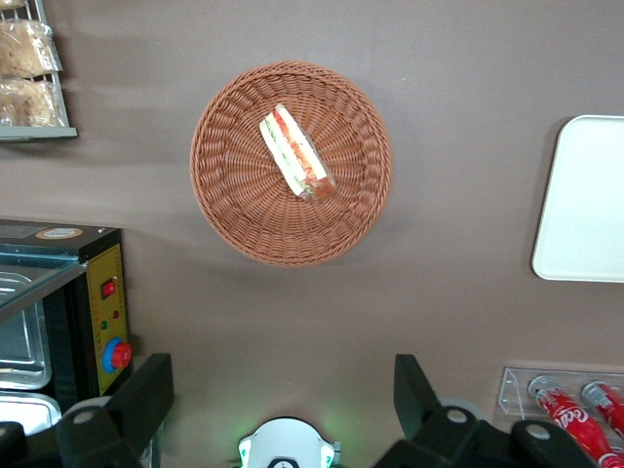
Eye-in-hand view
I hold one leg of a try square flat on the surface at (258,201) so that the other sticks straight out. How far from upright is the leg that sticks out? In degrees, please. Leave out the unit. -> 2
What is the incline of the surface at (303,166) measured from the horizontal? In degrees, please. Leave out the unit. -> 41
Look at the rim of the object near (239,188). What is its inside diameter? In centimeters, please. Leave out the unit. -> 27
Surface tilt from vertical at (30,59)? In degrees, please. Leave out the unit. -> 84
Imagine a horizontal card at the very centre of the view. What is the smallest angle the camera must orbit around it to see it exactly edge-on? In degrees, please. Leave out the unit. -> 74
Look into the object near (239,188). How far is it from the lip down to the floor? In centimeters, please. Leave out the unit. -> 5
